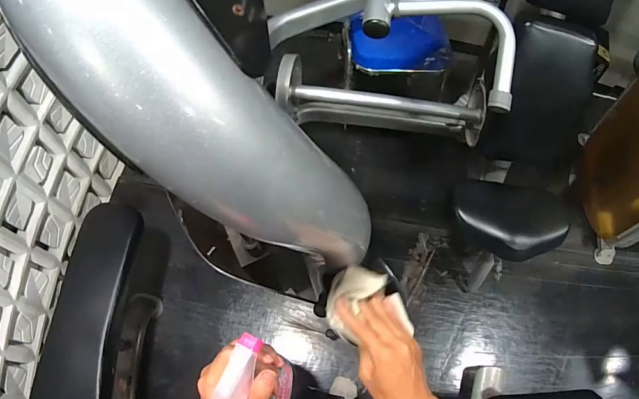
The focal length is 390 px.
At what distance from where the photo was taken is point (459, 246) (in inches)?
62.92

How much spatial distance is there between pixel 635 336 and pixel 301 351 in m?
1.544

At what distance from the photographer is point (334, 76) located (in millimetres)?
1776

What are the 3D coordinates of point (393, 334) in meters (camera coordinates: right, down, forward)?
(0.087, 0.161, 0.440)

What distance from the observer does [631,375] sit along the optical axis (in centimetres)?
123.0

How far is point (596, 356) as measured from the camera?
4.281ft

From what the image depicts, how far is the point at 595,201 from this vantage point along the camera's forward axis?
1467 mm

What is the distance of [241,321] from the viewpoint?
143.4 cm

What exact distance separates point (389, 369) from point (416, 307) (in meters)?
1.088

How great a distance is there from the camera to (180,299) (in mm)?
1449

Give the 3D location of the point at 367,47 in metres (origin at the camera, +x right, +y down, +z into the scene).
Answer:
(0.165, -0.525, 1.277)

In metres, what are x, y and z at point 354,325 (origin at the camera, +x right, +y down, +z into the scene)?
(0.040, 0.144, 0.432)

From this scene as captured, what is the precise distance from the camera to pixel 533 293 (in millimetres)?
1438

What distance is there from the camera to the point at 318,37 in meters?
1.870
